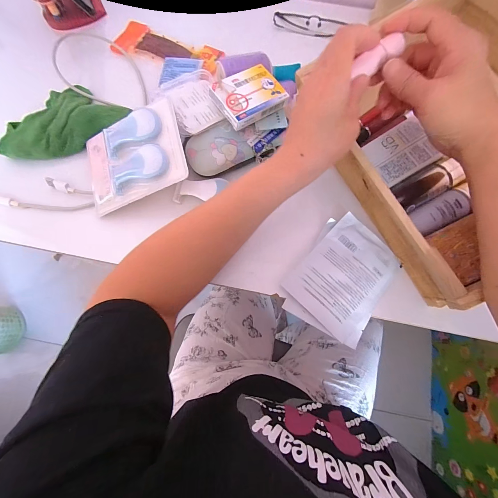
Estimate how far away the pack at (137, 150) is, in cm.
28.8
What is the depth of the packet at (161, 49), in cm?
38.8
